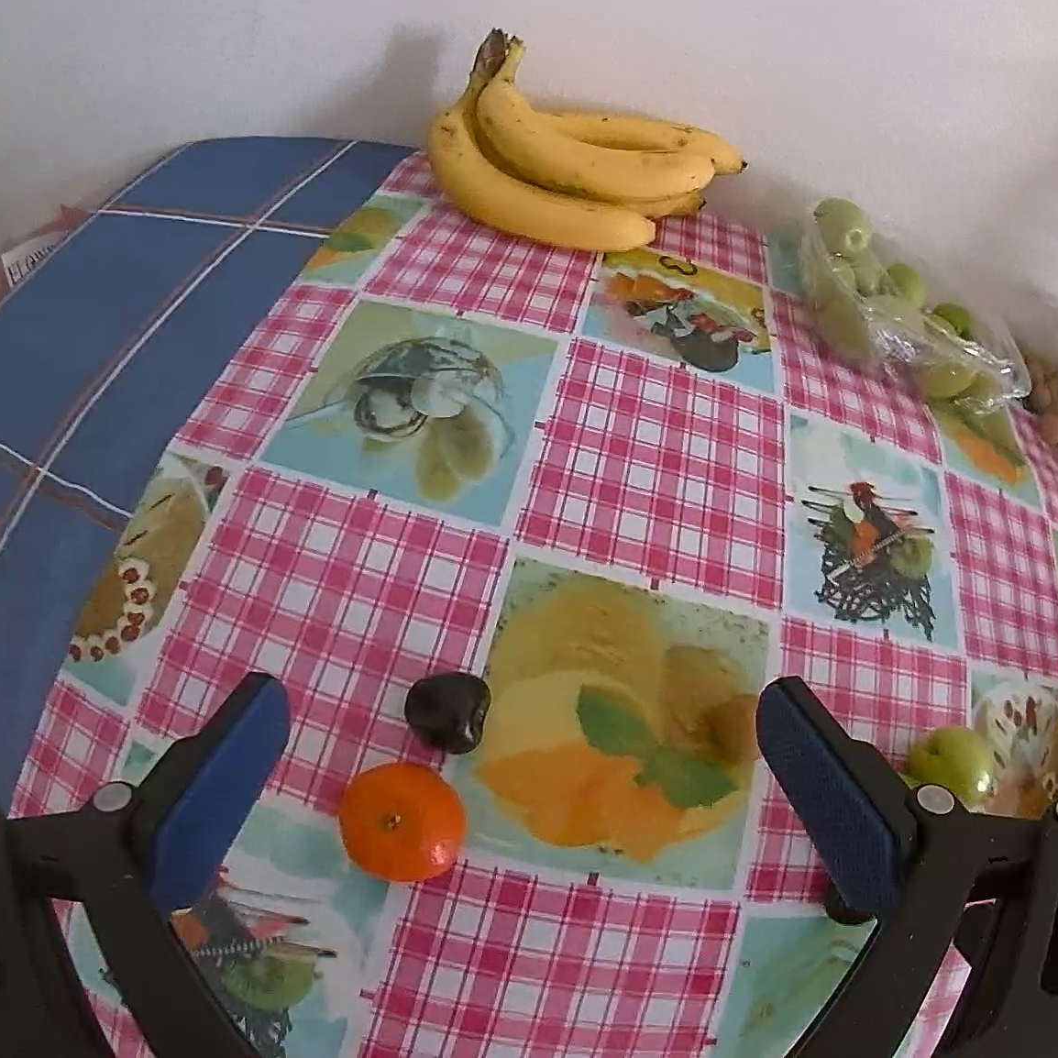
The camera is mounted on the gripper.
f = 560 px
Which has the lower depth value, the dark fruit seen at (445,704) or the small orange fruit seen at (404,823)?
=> The small orange fruit is closer to the camera.
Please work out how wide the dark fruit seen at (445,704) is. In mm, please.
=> Roughly 27 millimetres.
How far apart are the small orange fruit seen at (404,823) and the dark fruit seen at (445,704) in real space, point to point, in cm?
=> It comes to 4.3 centimetres.
